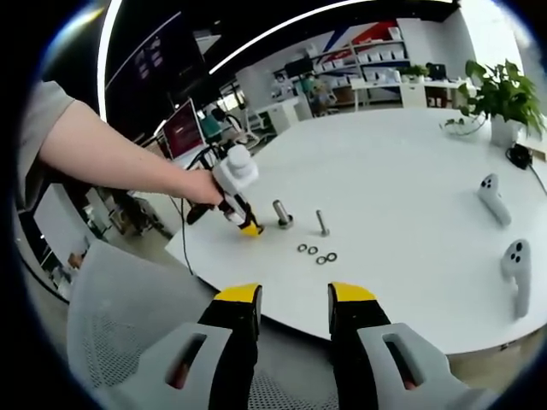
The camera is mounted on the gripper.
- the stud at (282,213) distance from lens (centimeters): 39
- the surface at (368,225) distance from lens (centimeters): 33
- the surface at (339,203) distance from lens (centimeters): 41
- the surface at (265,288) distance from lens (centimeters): 30
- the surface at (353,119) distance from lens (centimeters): 90
